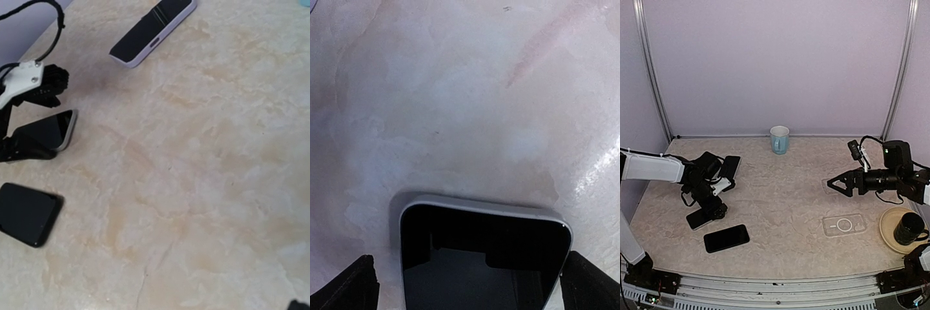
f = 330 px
Prompt: Which is nearer in depth, the table near (x=221, y=161) or the white-edged phone near (x=153, y=29)?
Response: table

Prompt: Less than 110 cm from the camera: is that where the silver-edged phone near (x=50, y=128) is?
Response: yes

Prompt: What's the as-the-crow-flies distance from the black phone near (x=21, y=213) to the table near (x=221, y=161) (centimeters)? Just the number.
Response: 27.5

Prompt: between the black phone near (x=21, y=213) and the surface at (x=147, y=204) which is further from camera
Response: black phone near (x=21, y=213)

Prompt: Which has the larger depth value, the surface at (x=79, y=201) or the surface at (x=215, y=260)?
Response: surface at (x=79, y=201)

Prompt: Give me the range from the camera to the surface at (x=305, y=30). In centimeters, please. Just the number.
Response: 36.0

Prompt: If you measured straight from the surface at (x=305, y=30) to the white-edged phone near (x=153, y=29) with a ruler, what would you get (centimeters)? Just the number.
Response: 22.3

Prompt: Not the pixel distance, the real one: how far is the surface at (x=79, y=201) from the silver-edged phone near (x=50, y=128) (centimeters)? Just the number.
Response: 15.2

